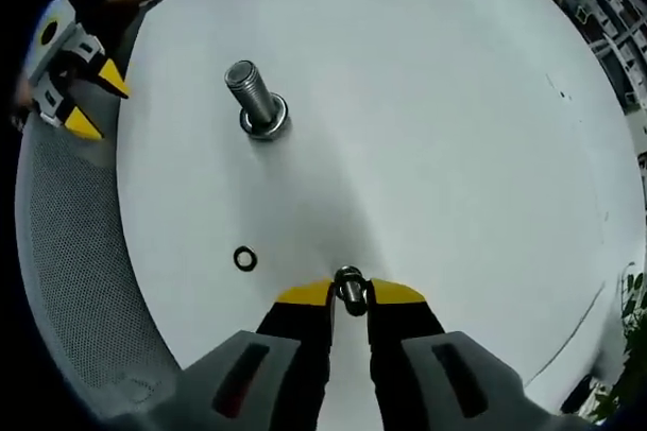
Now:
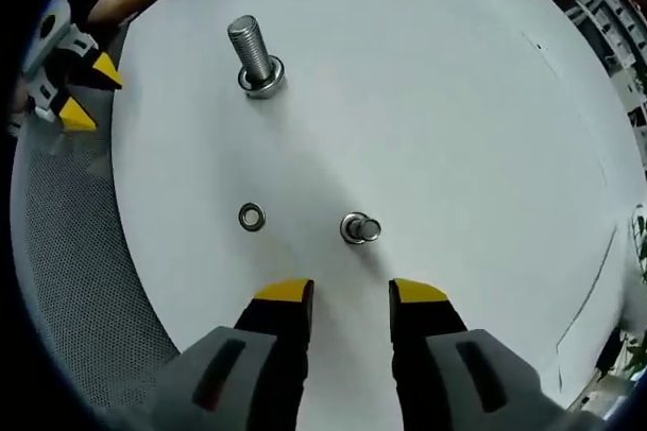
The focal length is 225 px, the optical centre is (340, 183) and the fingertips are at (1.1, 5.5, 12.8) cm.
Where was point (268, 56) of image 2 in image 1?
[270, 100]
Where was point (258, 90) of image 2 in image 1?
[260, 134]
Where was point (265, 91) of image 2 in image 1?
[267, 135]
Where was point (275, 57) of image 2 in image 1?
[279, 96]
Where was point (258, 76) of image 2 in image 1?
[260, 119]
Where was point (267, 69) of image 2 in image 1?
[269, 113]
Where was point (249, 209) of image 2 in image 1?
[242, 251]
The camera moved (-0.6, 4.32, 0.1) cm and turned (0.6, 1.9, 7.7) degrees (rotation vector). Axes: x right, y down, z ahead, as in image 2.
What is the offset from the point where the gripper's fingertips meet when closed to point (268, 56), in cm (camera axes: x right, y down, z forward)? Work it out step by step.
Same point in image 1: (270, 100)
Lens distortion: too large to triangulate
Depth by eye ~ 13.5 cm
Right of the camera ~ -5.1 cm
Down from the camera ~ -9.0 cm
Offset = (right, down, depth) - fingertips = (-5.1, -9.0, 13.5) - (1.1, 5.5, 12.8) = (-6.2, -14.5, 0.7) cm
Between the fingers? no
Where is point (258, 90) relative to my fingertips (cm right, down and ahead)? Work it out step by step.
Same point in image 1: (260, 134)
Lens distortion: too large to triangulate
Depth by eye ~ 14.8 cm
Right of the camera ~ -6.0 cm
Down from the camera ~ -6.9 cm
Offset = (right, down, depth) - fingertips = (-6.0, -6.9, 14.8) - (1.1, 5.5, 12.8) = (-7.1, -12.4, 2.0) cm
Between the fingers? no
